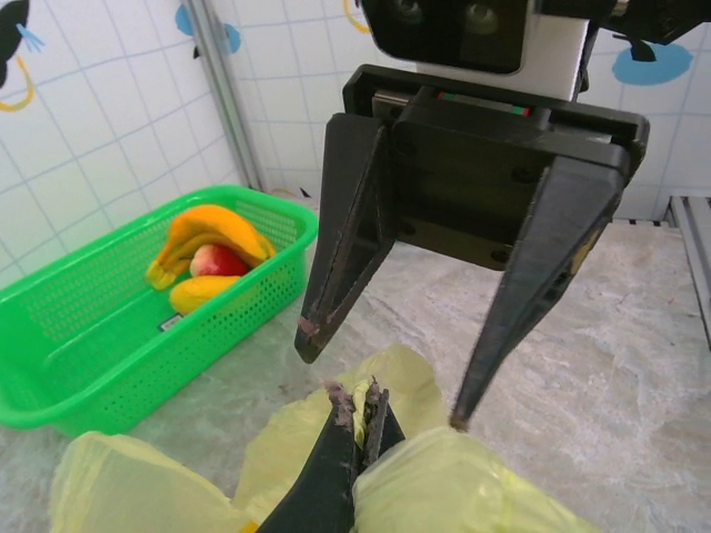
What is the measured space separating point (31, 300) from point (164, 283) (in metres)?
0.16

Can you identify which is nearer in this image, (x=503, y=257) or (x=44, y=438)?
(x=503, y=257)

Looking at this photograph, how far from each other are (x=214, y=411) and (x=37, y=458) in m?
0.18

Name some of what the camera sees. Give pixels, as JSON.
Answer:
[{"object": "plastic bag", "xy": [467, 489]}]

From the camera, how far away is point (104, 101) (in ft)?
2.00

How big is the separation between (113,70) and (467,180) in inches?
25.74

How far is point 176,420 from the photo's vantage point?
44.3 cm

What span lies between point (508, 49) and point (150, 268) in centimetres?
59.8

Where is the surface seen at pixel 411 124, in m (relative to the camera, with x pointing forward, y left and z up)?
(0.142, -0.019, 0.047)

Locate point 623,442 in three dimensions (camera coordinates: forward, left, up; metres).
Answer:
(0.356, -0.223, -0.143)

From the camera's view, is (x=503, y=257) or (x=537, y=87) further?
(x=503, y=257)

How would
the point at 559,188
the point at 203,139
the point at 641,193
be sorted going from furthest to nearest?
1. the point at 203,139
2. the point at 641,193
3. the point at 559,188

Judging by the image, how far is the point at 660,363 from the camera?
409 millimetres

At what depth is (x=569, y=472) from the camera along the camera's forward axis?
0.34 m

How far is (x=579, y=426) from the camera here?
14.67 inches

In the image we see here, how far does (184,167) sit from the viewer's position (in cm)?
75.7

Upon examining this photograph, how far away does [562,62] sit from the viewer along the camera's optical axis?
12.0 cm

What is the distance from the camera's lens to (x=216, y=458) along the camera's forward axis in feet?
1.32
